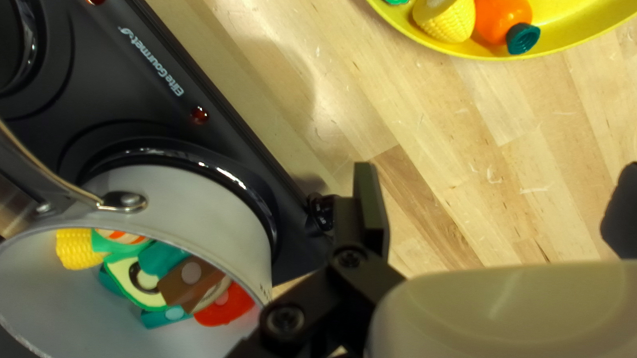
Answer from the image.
depth from camera for the spot at pixel (201,198) 10.8 in
Need depth of the spot at pixel (525,322) from the camera. 2.6 in
Which of the spot at pixel (217,54) or the spot at pixel (501,245) is the shorter distance from the camera? the spot at pixel (217,54)
please estimate depth for the spot at pixel (399,213) 16.4 in
Can you tell how far the spot at pixel (278,93) is from the camera? 13.7 in
At what distance from the camera does the spot at pixel (627,339) appear? 2.5 in
Could you work out the distance between the spot at pixel (399,213) and the spot at pixel (627,339)? 13.9 in
Give me the direct distance from the spot at pixel (217,54) to the spot at pixel (501,245). 13.1 in
